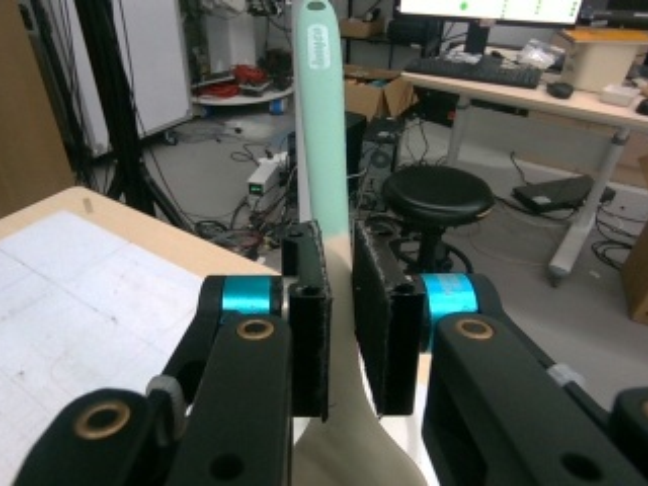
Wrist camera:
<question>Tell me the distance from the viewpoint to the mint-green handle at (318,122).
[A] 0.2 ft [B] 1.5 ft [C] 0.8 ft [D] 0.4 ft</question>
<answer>D</answer>
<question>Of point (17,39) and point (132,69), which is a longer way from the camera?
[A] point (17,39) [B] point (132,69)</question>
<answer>B</answer>
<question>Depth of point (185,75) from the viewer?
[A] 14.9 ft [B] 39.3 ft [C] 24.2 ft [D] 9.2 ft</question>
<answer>D</answer>
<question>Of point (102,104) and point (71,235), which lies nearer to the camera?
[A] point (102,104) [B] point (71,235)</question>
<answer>B</answer>
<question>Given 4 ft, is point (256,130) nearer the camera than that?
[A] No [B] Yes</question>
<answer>A</answer>
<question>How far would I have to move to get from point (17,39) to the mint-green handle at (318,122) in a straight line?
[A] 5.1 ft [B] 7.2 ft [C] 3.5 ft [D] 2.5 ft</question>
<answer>B</answer>
